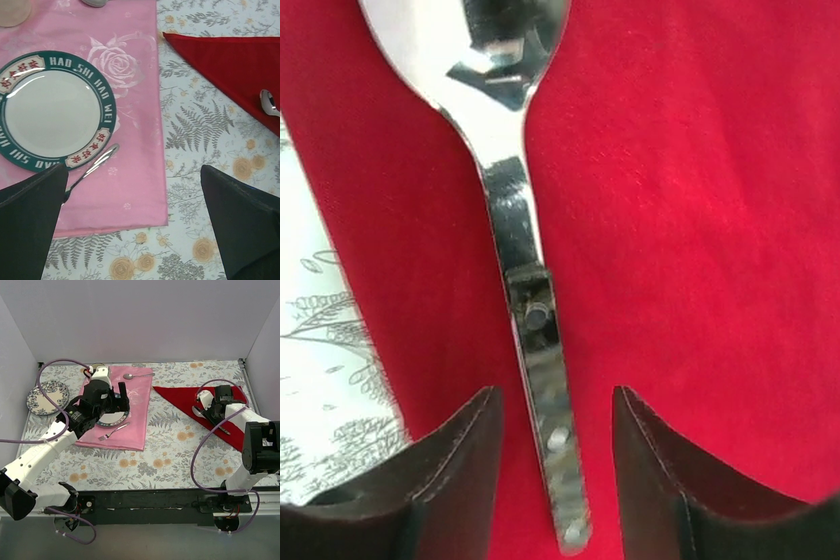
lateral move to align with the napkin seen at x=777, y=203 (millimetres) = 66 to the right
side shift to align with the handle seen at x=541, y=378 (millimetres) = 4 to the left
the handle seen at x=541, y=378 depth from viewpoint (millimetres) = 152
axial distance tip to the napkin seen at x=777, y=203 (millimetres) = 49
